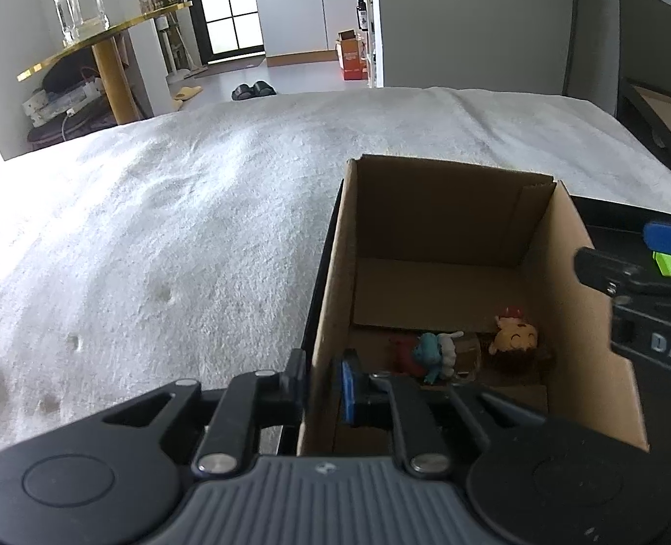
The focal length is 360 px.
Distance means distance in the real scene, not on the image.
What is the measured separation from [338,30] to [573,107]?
2.070 meters

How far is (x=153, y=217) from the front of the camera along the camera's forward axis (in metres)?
0.361

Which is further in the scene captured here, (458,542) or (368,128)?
(368,128)

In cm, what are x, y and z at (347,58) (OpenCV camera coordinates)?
(7.8, -117.4, 174.6)

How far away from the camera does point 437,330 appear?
22.5 cm

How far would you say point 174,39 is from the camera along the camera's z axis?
88.01 inches

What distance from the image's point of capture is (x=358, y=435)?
175 mm

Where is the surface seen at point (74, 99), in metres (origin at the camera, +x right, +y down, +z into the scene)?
(-0.985, -0.658, 0.992)

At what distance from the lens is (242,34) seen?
2.404 metres

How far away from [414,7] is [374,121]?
1.008 m

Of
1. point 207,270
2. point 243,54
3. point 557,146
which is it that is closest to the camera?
point 207,270

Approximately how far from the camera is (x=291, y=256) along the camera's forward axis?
292 millimetres

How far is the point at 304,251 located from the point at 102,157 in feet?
1.590

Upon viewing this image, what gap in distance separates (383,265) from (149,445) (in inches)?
8.66

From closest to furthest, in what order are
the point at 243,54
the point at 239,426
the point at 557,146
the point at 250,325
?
the point at 239,426 < the point at 250,325 < the point at 557,146 < the point at 243,54

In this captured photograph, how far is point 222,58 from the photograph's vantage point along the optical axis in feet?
8.366

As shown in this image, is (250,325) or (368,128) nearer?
(250,325)

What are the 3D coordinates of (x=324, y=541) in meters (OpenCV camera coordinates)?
(-0.001, 0.039, 0.042)

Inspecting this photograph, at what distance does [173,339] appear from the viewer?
9.42 inches

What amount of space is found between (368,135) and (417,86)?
108.6 centimetres

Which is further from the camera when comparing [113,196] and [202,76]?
[202,76]

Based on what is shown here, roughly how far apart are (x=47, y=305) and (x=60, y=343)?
67 mm

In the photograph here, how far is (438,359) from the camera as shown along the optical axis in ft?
0.645
